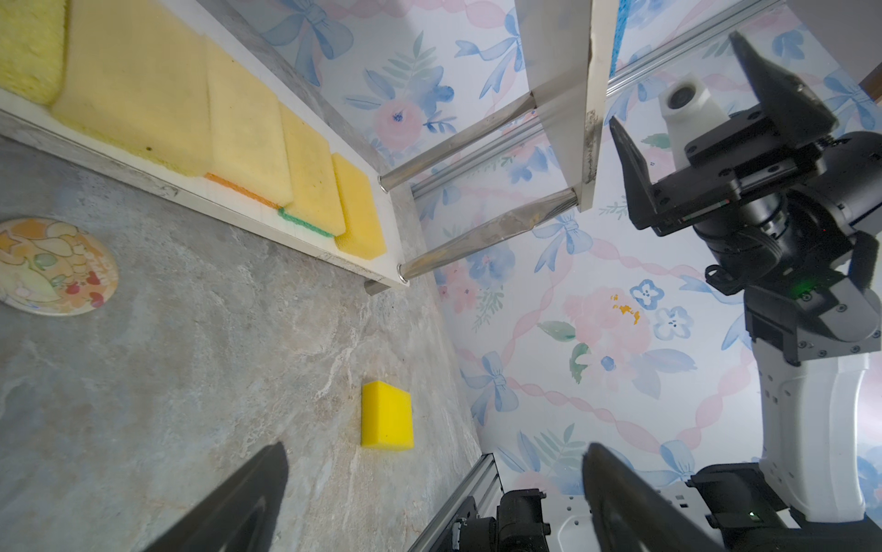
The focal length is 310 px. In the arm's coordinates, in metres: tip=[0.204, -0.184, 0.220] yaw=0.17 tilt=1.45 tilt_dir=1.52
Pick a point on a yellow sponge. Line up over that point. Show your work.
Yellow sponge: at (387, 415)
Where the gripper would land: (74, 550)
Error right in the picture ~ 0.217 m
Error up in the picture ~ 0.158 m
Picture right, in the arm's axes = (cos(yaw), sin(yaw)) = (cos(0.17), sin(0.17)) = (0.986, 0.169)
Picture up, in the arm's axes = (-sin(yaw), cos(yaw)) = (-0.169, 0.986)
Move = error right * picture right + error up * picture up = 0.217 * (0.986, 0.169) + 0.158 * (-0.169, 0.986) = (0.187, 0.192) m
New position = tip + move = (0.204, -0.184) + (0.187, 0.192) = (0.391, 0.008) m
Distance to move = sqrt(0.187**2 + 0.192**2) = 0.268 m
Lined up before moving (within 0.02 m)? 0.268 >= 0.02, so no
